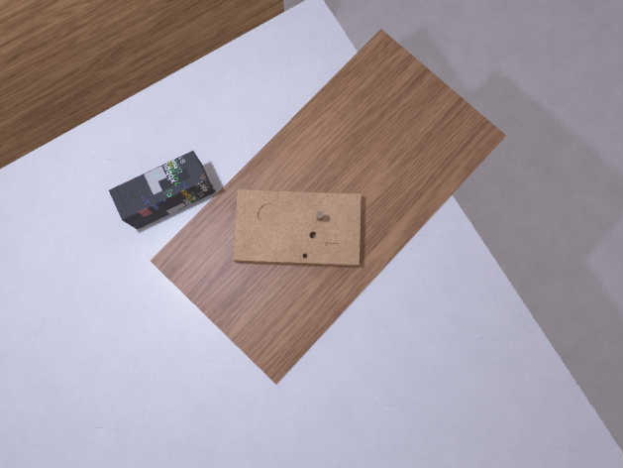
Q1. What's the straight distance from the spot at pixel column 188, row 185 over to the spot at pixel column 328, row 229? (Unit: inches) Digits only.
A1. 8.9

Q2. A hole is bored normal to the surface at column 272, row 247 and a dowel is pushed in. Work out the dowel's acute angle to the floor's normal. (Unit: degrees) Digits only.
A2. 0

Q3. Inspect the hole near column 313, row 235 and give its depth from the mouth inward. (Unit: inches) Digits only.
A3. 0.6

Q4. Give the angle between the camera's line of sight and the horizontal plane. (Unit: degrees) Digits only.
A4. 80

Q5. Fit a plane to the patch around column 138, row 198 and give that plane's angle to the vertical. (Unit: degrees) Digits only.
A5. 90

